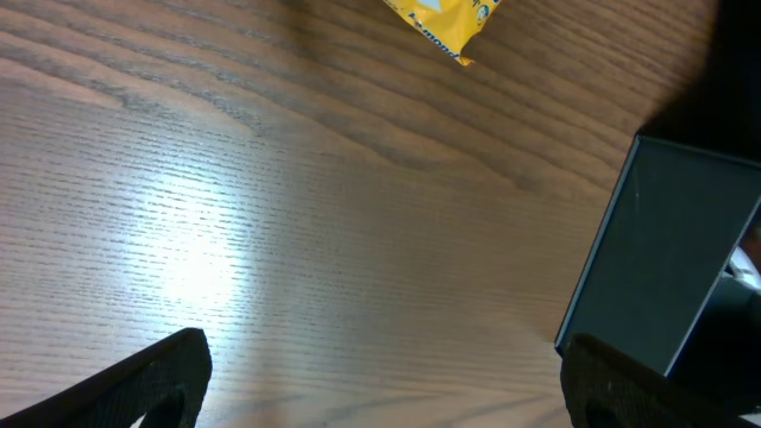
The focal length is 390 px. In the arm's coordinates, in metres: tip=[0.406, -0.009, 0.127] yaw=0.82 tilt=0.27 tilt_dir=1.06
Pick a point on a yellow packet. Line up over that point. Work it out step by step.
Yellow packet: at (450, 19)
Where the gripper would land: (320, 183)
Gap right in the image ≈ 0.060 m
Gap up in the image ≈ 0.084 m
Image right, in the arm's axes = (cos(yaw), sin(yaw)) = (cos(0.82), sin(0.82)) = (0.682, 0.731)
Image up, in the arm's axes = (-sin(yaw), cos(yaw)) = (-0.731, 0.682)
Move = gap right * image right + gap up * image up = 0.060 * (0.682, 0.731) + 0.084 * (-0.731, 0.682) = (-0.020, 0.101) m
Goal = tip + move = (0.406, -0.009) + (-0.020, 0.101) = (0.386, 0.092) m
Length of the move = sqrt((-0.020)^2 + 0.101^2) = 0.103 m
Lined up already (within 0.02 m)? 0.103 >= 0.02, so no
